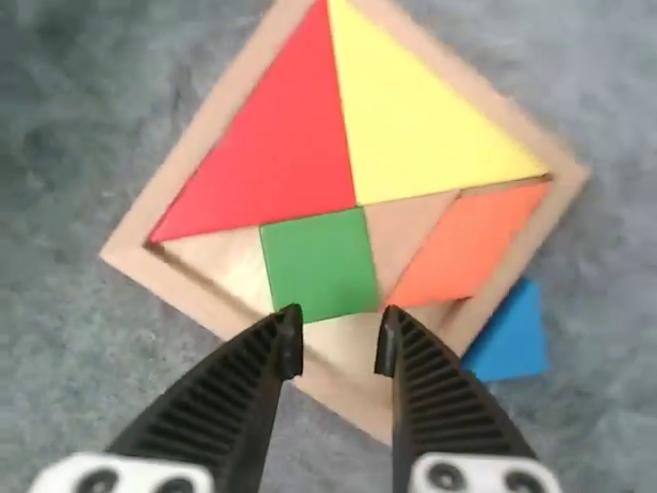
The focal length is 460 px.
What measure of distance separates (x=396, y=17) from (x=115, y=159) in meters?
0.109

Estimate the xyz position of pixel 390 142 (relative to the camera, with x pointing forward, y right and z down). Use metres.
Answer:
(0.165, 0.024, -0.035)

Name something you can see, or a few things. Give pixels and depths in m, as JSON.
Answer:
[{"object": "red triangle", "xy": [277, 154], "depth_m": 0.159}, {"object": "yellow triangle", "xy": [411, 123], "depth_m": 0.165}, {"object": "green square", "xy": [318, 262], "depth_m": 0.165}]

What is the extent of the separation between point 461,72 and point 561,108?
4.3cm

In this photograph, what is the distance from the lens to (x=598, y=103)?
0.178 metres

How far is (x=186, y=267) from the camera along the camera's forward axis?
16.3 cm

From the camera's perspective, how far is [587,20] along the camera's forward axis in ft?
0.575

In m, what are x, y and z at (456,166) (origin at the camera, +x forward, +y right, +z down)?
(0.168, 0.048, -0.027)

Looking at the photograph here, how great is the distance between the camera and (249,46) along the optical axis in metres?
0.155

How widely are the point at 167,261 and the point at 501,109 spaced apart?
129mm

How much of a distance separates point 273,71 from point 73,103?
7.0 cm

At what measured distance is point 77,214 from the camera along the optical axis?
0.534ft

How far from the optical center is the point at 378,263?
168 mm

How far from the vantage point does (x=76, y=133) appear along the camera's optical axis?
16.1 cm

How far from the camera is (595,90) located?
17.7 centimetres
